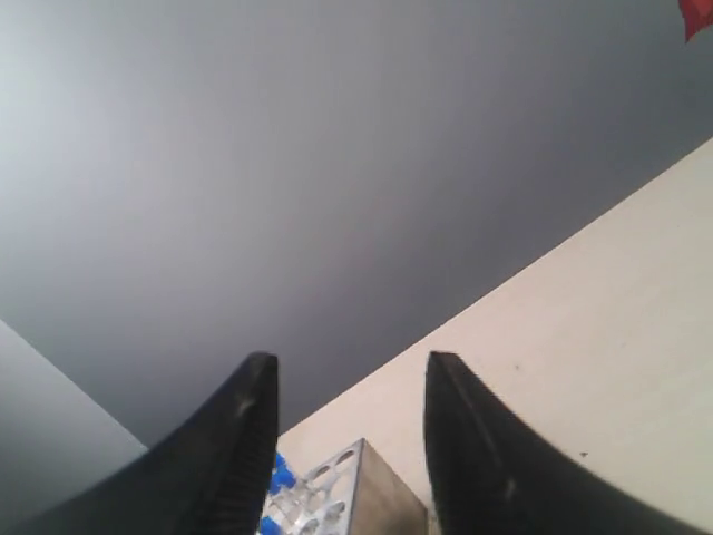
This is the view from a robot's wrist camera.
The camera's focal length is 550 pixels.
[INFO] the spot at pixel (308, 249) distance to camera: 104.8 cm.
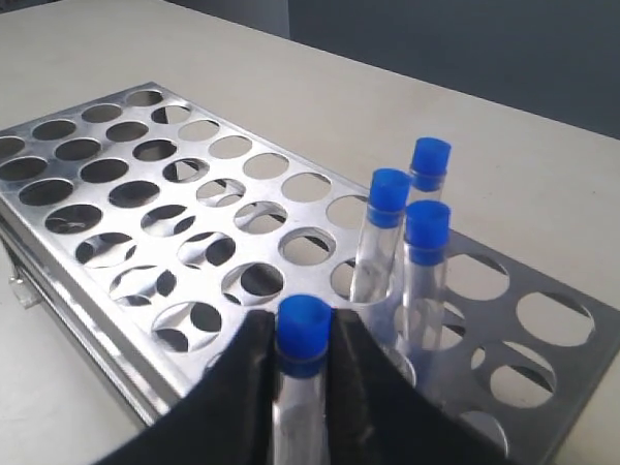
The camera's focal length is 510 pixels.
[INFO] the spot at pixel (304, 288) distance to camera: 16.8 cm.
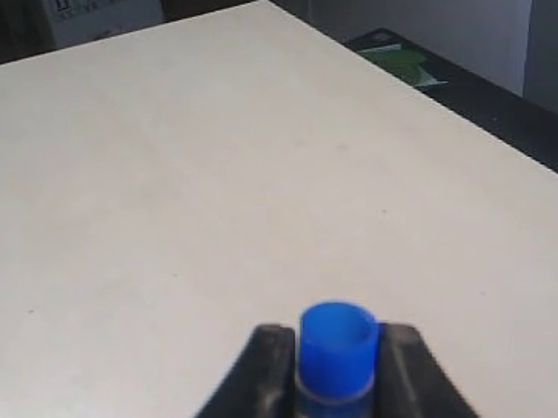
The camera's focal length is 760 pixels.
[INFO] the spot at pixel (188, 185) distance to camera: 48.8 cm.
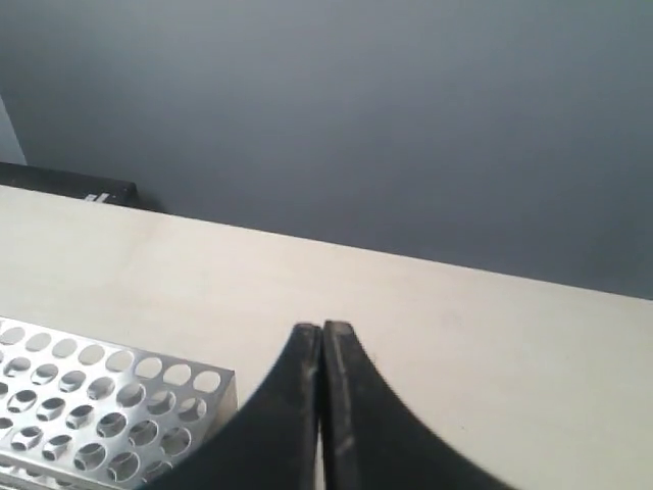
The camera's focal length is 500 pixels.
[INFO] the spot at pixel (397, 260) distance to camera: 68.0 cm.
